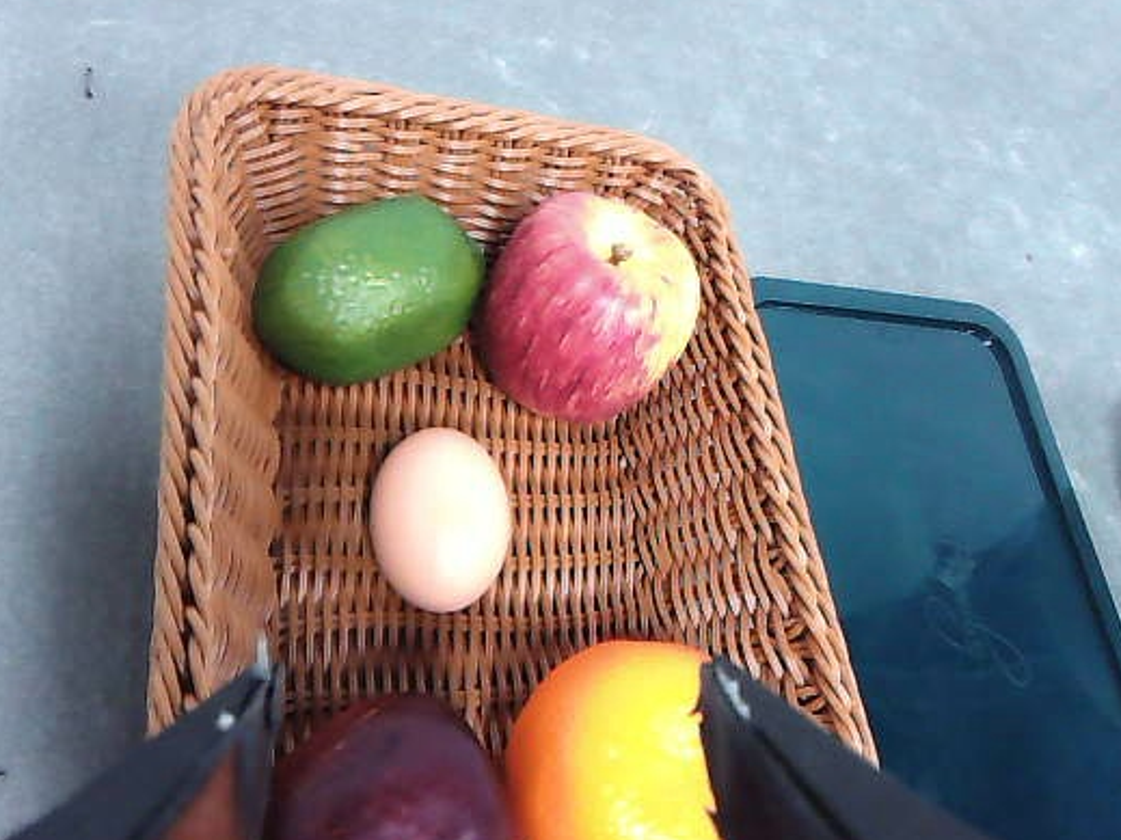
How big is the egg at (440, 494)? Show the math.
Physical size ≈ 5.8 cm
Edges: (440, 428), (440, 612)
Size in the image = 612 - 428 = 184 px
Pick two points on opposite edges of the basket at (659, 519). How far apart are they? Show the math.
Physical size ≈ 19.7 cm
Edges: (165, 402), (784, 427)
Size in the image = sqrt((784 - 165)^2 + (427 - 402)^2) = 620 px
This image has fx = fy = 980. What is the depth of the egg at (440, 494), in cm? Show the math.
Distance from the camera = focal length * physical size / size in the image = 980 * 5.8 / 184 = 30.9 cm
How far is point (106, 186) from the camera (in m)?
0.36
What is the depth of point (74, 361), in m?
0.33
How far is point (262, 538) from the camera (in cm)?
29.6
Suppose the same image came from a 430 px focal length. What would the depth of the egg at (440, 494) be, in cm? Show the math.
Distance from the camera = focal length * physical size / size in the image = 430 * 5.8 / 184 = 13.6 cm
